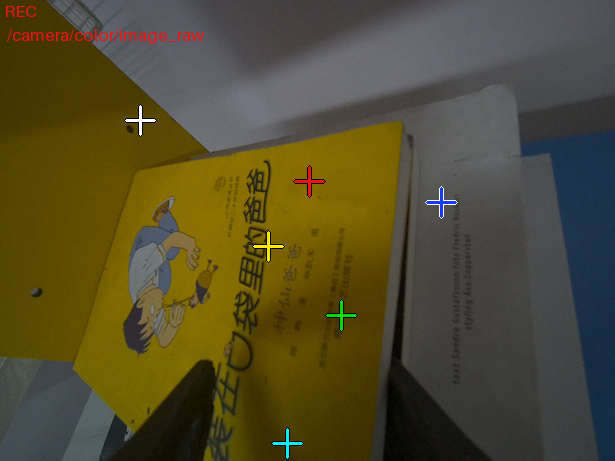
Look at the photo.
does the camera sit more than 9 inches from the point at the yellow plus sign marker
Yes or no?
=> no
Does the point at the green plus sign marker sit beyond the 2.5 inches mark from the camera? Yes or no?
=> yes
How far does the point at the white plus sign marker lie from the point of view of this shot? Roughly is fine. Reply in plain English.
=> The point at the white plus sign marker is at a depth of 8 inches.
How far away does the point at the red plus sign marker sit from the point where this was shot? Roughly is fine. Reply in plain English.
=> The image puts the point at the red plus sign marker at a depth of 4 inches.
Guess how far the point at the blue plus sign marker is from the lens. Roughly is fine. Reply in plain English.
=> In this image, the depth of the point at the blue plus sign marker is roughly 5 inches.
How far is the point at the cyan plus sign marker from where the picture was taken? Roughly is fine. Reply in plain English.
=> The point at the cyan plus sign marker lies at roughly 3 inches from the camera.
